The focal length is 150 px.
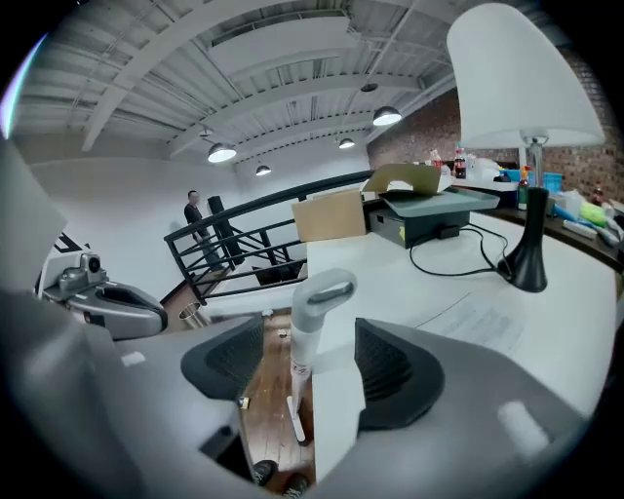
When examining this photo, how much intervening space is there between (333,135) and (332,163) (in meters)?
1.185

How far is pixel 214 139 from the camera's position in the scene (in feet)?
9.620

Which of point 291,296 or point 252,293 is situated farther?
point 252,293

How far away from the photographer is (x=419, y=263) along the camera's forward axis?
0.232 m

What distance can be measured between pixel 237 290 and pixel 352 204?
140.5 cm

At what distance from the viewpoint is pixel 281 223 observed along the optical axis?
3.726 feet

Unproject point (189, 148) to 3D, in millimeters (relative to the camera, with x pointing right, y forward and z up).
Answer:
(-3057, 2744, 2535)

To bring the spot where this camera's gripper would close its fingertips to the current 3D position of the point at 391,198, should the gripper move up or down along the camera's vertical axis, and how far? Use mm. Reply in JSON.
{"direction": "up", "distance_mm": 183}

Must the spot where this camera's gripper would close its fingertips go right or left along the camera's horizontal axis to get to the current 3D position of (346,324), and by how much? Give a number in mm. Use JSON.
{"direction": "right", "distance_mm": 56}

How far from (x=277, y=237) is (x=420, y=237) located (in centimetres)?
651.2

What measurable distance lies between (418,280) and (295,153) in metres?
6.562

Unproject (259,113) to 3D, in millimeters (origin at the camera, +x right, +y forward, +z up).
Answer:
(-1098, 2560, 3020)

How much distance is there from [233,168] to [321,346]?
6771mm

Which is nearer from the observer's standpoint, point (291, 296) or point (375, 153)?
point (291, 296)

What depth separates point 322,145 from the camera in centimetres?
535.4

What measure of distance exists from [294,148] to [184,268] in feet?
19.494

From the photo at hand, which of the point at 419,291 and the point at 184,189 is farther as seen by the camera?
the point at 184,189

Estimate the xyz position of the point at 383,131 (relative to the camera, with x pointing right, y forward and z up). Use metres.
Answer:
(2.524, 3.867, 3.892)

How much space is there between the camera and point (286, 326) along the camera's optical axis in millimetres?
1112

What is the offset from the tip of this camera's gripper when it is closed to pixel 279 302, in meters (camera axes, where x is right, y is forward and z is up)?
(-0.268, 1.219, -0.474)

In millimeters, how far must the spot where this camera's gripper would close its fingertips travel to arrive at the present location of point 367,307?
126

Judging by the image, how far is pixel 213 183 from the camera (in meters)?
3.830

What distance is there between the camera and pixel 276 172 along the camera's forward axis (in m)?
5.683

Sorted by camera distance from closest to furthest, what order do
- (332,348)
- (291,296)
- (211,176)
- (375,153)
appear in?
1. (332,348)
2. (291,296)
3. (211,176)
4. (375,153)

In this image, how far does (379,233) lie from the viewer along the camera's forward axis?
0.389 meters

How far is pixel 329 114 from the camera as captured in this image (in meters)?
3.388

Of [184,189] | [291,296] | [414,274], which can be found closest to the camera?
[414,274]
